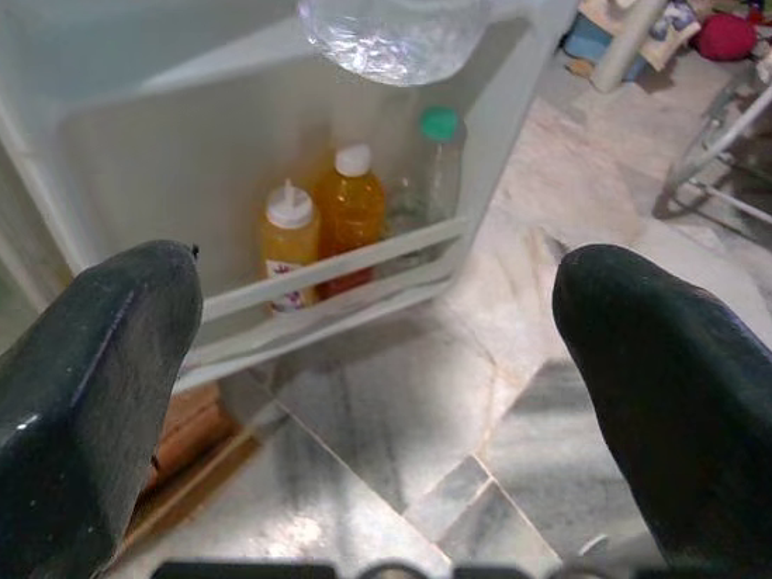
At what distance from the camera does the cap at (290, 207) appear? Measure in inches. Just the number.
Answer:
18.9
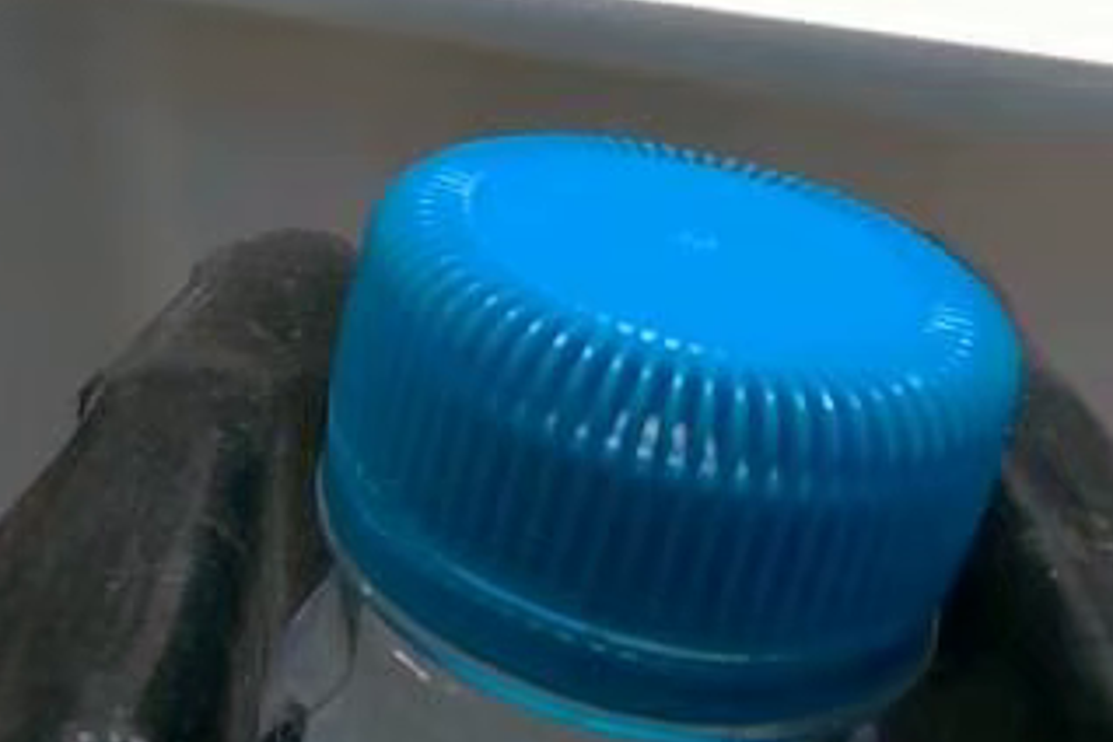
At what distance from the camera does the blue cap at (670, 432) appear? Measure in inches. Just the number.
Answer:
2.3
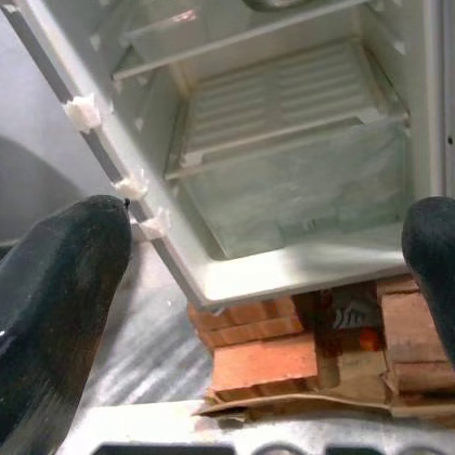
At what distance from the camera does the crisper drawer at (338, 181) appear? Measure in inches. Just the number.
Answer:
28.2
